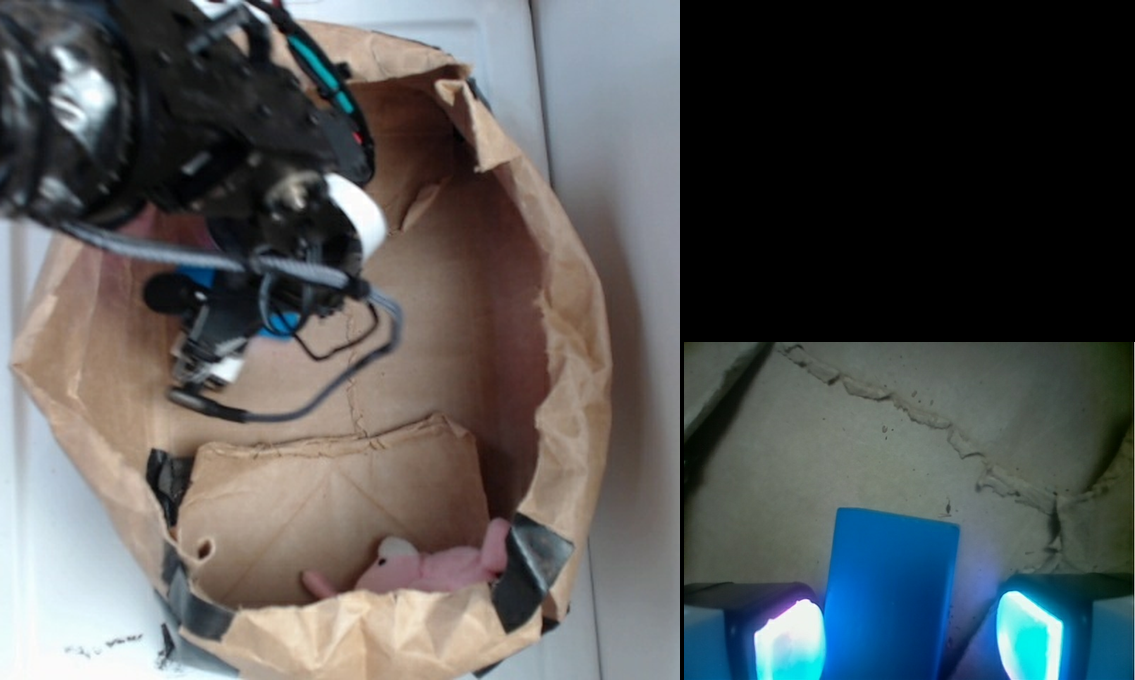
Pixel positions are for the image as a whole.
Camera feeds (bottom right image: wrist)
**Please tell me the depth of the blue block at <889, 595> as seen from the camera. (Unit: centimetres)**
6.5 centimeters

**What's the distance to the point at <1121, 545> from the camera position? (Unit: centimetres)**
6.0 centimeters

**Distance of the point at <989, 581> from the lens? (Unit: centimetres)**
6.4 centimeters

**What is the Euclidean distance between the blue block at <889, 595> and the point at <859, 417>? (Unit: centimetres)**
5.3 centimeters

